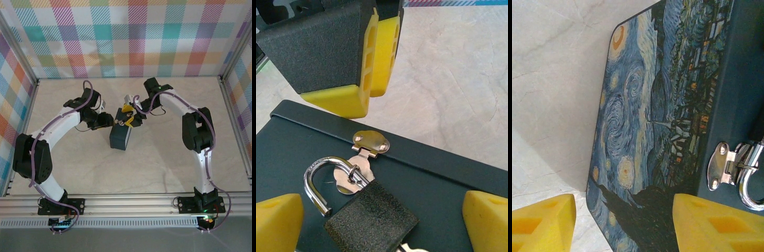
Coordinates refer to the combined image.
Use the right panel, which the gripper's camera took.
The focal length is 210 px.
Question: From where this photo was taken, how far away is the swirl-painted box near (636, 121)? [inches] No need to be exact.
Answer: Roughly 5 in.

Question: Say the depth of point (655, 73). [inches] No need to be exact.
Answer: 5 in from the camera.

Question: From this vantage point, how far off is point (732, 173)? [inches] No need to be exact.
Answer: Maybe 4 in.

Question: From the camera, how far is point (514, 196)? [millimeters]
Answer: Roughly 173 mm.

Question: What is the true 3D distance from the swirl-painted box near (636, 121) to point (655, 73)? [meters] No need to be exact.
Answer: Roughly 0.03 m.

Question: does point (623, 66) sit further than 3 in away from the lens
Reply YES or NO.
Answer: YES

